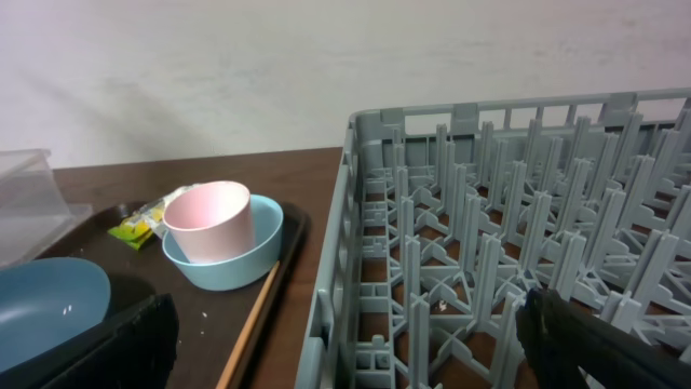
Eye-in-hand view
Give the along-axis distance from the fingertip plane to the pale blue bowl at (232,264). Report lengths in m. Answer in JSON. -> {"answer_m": 0.178}
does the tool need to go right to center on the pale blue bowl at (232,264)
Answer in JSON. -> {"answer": false}
